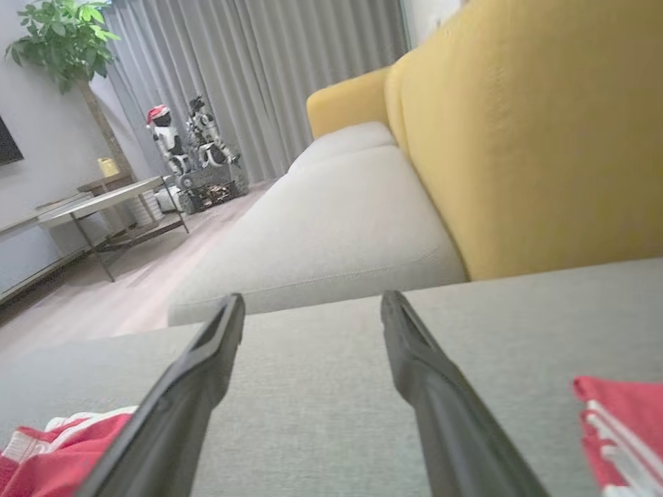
Relative to the camera, the spot at 434,297 sits at a depth of 37.3 cm.
Seen from the camera, the spot at 304,76 lies at a depth of 342.5 cm.
The spot at 635,239 has a depth from the camera of 41.7 cm.
The range from the camera to the spot at 371,208 is 73.3 cm.
The 3D distance between the spot at 597,33 and the spot at 210,186 comes to 329.4 cm.
